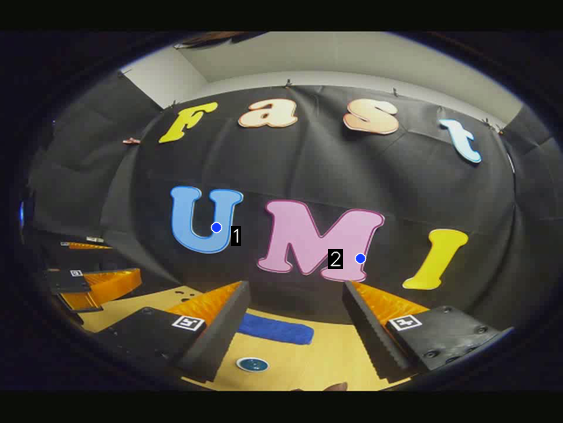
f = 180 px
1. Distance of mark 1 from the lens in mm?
About 606 millimetres
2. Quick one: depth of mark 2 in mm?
About 484 millimetres
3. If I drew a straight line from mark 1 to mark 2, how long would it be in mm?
About 498 millimetres
